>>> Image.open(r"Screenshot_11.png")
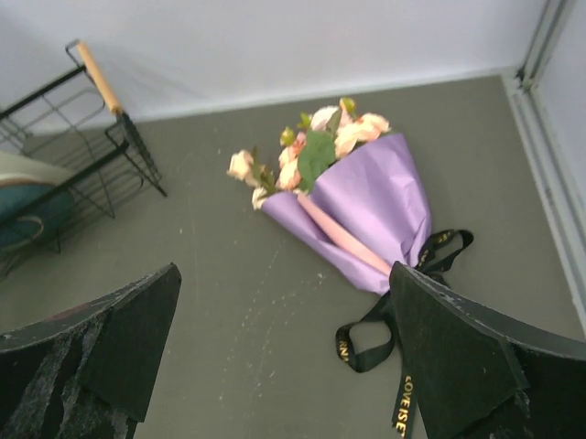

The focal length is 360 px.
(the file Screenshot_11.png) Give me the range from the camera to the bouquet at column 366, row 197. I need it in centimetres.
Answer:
48.3
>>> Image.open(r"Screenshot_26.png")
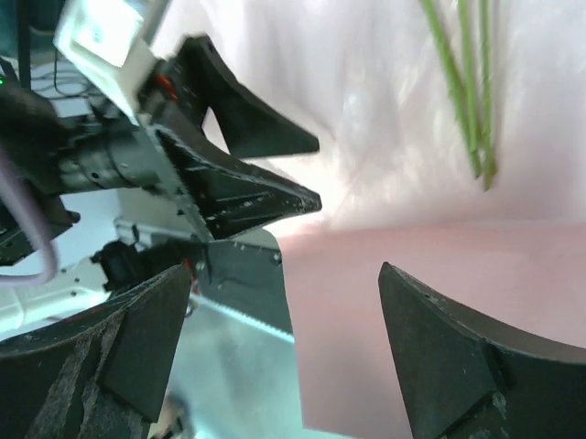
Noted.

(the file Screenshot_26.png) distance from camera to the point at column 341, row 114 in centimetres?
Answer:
33.1
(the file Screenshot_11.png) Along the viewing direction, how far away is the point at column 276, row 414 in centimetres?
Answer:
46.3
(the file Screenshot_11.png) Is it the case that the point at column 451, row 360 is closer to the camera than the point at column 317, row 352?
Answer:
Yes
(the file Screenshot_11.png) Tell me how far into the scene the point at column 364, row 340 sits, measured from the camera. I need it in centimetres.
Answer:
48.4
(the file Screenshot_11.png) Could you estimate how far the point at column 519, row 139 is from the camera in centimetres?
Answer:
58.6
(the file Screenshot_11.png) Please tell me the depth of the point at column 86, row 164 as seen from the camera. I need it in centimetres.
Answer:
80.0
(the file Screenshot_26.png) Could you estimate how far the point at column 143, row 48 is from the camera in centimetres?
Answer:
20.4
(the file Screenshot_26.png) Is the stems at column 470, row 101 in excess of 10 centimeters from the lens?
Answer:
Yes
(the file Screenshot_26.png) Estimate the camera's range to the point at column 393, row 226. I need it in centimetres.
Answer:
32.7
